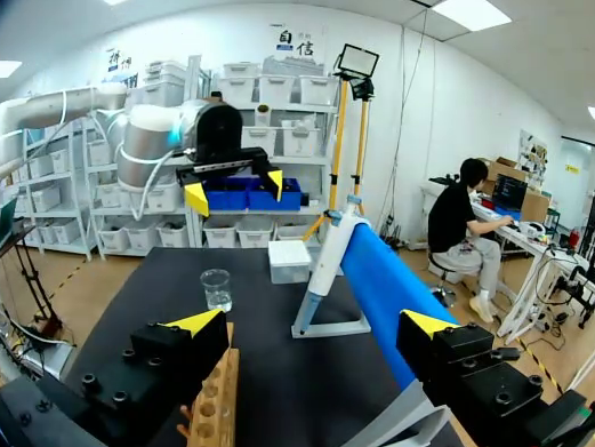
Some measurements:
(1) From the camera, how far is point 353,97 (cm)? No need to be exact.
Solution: Point 353,97 sits about 197 cm away.
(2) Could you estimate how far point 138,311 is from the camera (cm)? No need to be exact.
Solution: 46 cm or so.
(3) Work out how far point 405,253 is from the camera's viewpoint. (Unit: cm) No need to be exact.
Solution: Estimated at 248 cm.
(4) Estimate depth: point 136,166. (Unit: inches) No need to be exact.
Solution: Roughly 15 in.
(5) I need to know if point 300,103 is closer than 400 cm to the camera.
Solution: yes
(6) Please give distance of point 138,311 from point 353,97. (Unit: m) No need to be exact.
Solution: Just about 2.22 m.
